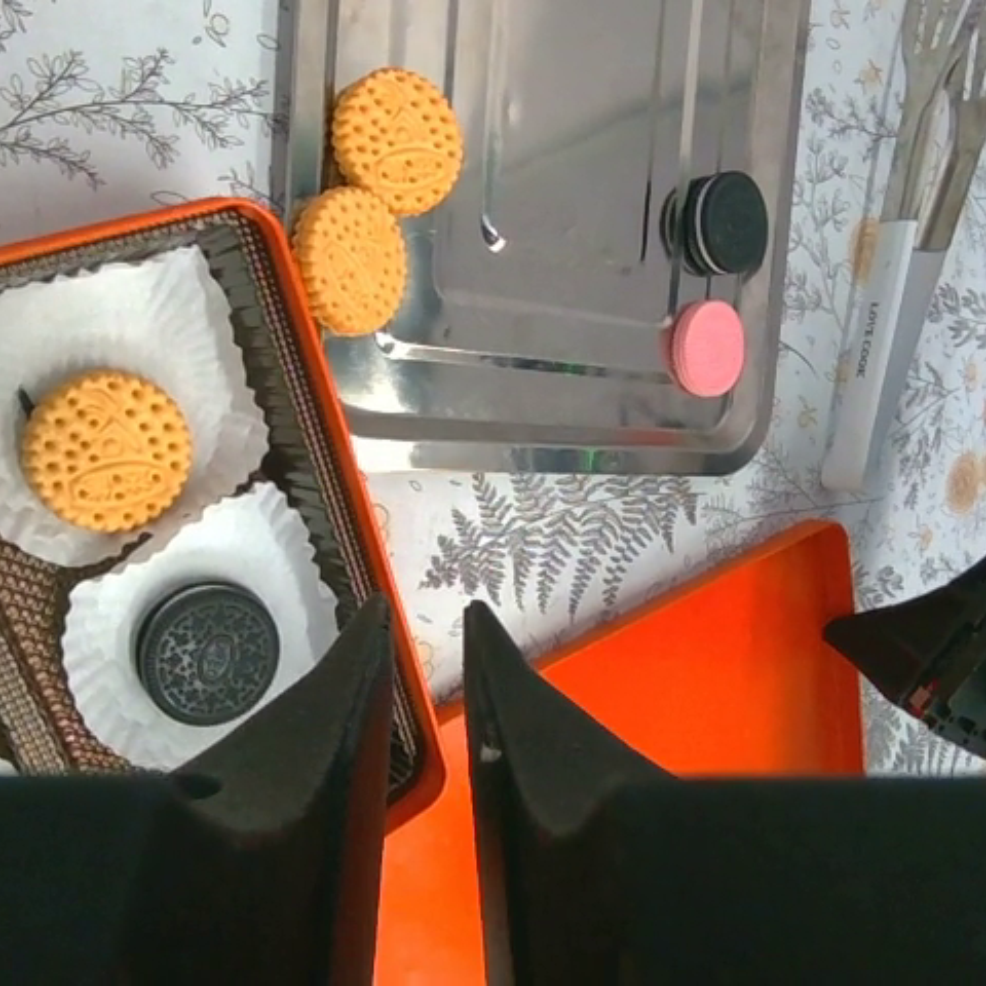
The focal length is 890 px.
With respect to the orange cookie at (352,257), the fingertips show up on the right side of the frame.
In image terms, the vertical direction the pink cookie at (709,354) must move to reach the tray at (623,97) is up.
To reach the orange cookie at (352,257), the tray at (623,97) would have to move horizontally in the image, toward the left.
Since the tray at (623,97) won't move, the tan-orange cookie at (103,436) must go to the right in the image to meet it.
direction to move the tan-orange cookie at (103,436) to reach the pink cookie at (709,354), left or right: right
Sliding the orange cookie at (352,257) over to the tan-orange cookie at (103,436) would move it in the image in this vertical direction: down.
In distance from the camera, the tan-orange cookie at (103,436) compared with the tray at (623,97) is closer.
